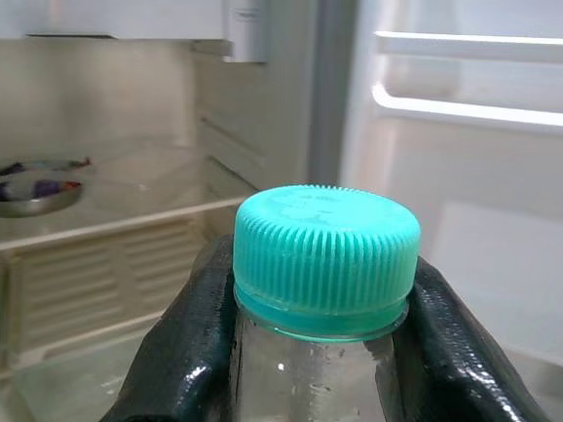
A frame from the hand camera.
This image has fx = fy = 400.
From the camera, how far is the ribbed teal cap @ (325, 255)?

around 5.9 cm

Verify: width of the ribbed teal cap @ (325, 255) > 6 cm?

no

